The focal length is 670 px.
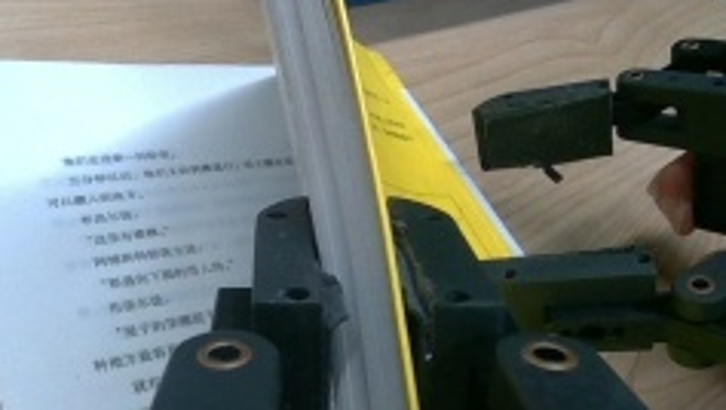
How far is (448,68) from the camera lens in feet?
0.94

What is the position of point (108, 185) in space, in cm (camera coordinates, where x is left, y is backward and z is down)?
(6.7, -17.2, -0.5)

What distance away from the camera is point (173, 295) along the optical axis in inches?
6.23

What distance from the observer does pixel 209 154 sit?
0.19 m

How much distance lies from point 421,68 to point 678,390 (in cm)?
15.2

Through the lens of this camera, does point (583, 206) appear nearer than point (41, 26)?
No

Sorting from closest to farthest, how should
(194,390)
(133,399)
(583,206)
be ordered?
1. (194,390)
2. (133,399)
3. (583,206)

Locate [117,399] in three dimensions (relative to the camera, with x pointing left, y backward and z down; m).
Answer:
(0.053, -0.137, 0.042)

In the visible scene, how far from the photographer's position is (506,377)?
7.1cm

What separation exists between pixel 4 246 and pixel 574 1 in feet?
1.07

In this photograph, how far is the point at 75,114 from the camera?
0.604 feet

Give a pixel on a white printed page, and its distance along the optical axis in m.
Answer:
(102, 252), 0.158 m

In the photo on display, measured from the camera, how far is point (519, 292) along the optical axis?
0.479ft

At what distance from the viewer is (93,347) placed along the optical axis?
14.2 centimetres

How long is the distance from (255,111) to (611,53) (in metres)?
0.22

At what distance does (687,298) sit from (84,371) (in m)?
0.12

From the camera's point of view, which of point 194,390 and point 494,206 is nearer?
point 194,390

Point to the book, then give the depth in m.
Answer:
[353, 279], 0.089 m

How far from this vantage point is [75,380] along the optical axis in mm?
136
